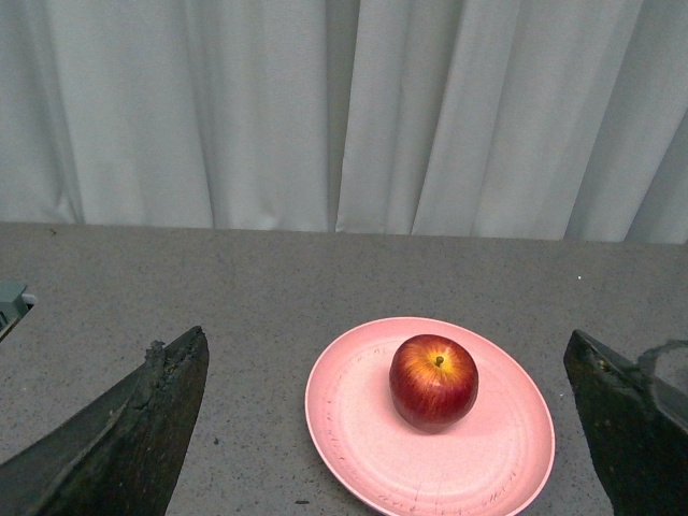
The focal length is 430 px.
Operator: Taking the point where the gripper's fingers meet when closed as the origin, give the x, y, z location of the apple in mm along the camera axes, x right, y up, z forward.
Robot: (66, -72, 262)
